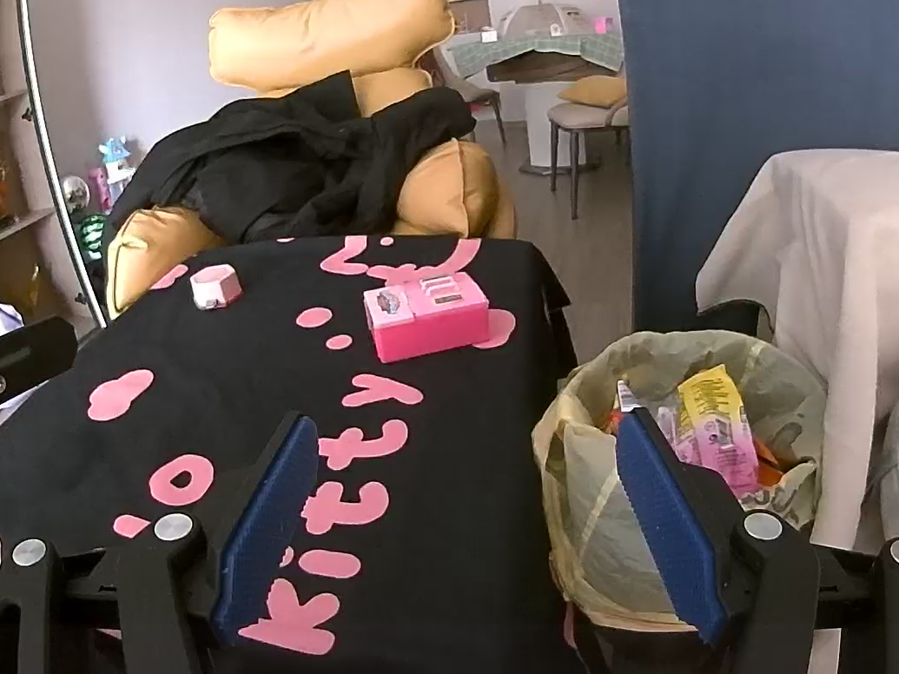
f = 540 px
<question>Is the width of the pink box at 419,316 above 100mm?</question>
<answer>No</answer>
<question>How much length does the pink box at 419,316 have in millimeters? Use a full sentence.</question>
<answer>At its longest, the pink box at 419,316 measures roughly 111mm.</answer>
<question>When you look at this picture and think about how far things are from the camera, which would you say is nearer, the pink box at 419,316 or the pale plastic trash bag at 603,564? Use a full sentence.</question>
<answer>In this photo, of the pink box at 419,316 and the pale plastic trash bag at 603,564, the one closer to the camera is the pale plastic trash bag.</answer>
